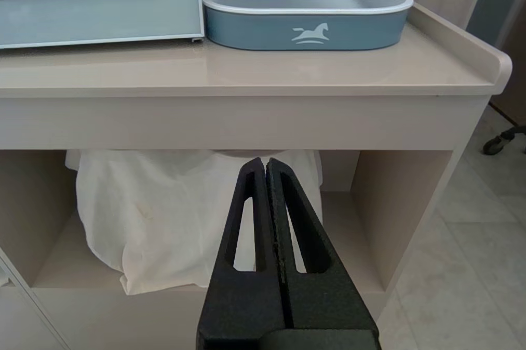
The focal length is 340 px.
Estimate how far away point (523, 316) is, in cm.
115.3
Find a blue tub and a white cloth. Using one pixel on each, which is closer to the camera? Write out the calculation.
Blue tub: pixel (258, 25), depth ≈ 50.7 cm
White cloth: pixel (154, 193), depth ≈ 69.1 cm
Comparison: 50.7 < 69.1
Closer: blue tub
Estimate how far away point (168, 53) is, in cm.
52.5
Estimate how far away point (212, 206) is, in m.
0.696
